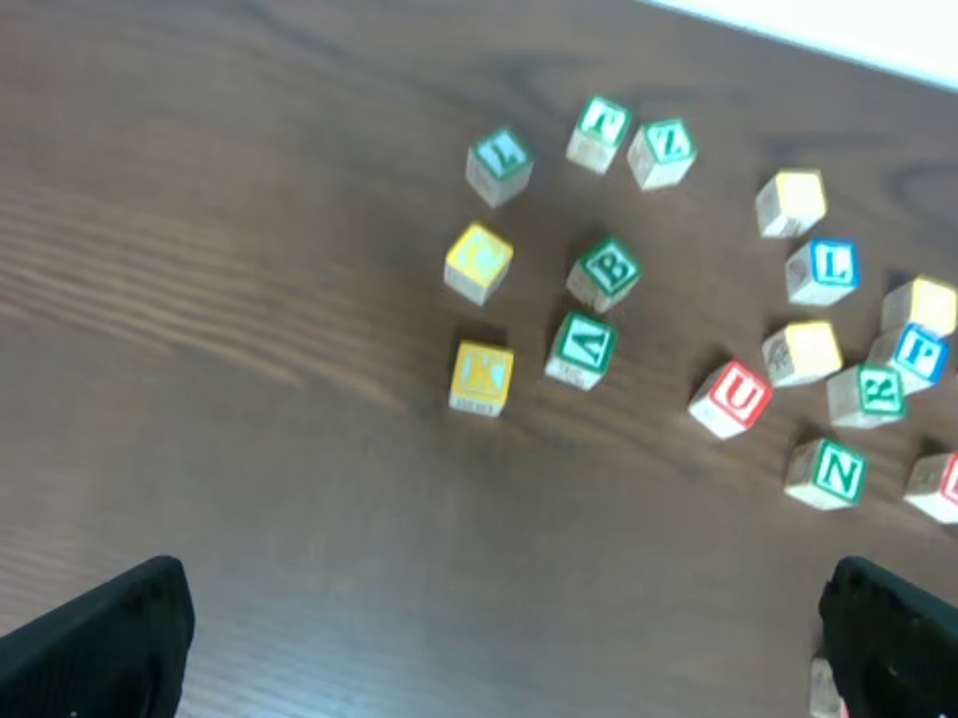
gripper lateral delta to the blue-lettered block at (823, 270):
199 millimeters to the right.
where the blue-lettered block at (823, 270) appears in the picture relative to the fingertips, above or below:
Above.
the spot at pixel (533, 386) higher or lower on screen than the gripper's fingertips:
Higher.
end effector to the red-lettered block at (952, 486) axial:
236 millimeters.
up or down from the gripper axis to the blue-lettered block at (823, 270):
Down.
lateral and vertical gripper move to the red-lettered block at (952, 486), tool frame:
260 millimeters to the right and 156 millimeters down.
